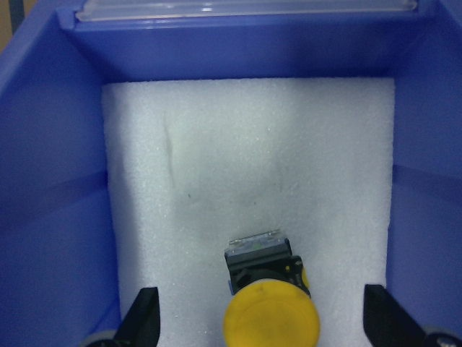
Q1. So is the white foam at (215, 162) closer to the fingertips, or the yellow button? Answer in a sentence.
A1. The yellow button is the closer one.

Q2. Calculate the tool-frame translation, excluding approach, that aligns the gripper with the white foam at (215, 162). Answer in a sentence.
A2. Go 2.3 cm to the left and 6.0 cm up.

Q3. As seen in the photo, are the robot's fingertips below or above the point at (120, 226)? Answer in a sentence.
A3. The robot's fingertips appear below the point at (120, 226) in the photo.

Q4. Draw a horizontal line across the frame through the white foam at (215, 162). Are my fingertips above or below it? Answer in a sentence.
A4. In the frame, the fingertips are below the white foam at (215, 162).

